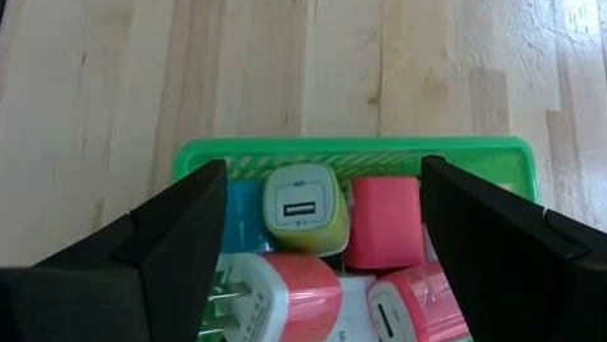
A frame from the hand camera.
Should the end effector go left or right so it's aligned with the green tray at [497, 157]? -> To line up with the green tray at [497, 157], the gripper must shift right.
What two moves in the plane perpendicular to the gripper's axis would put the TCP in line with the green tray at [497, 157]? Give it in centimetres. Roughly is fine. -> The sideways and vertical offset from the gripper's axis to the green tray at [497, 157] is 8 cm to the right and 3 cm down.
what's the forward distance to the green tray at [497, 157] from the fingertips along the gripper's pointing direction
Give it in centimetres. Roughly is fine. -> The approach depth from the fingertips to the green tray at [497, 157] is about 8 cm.
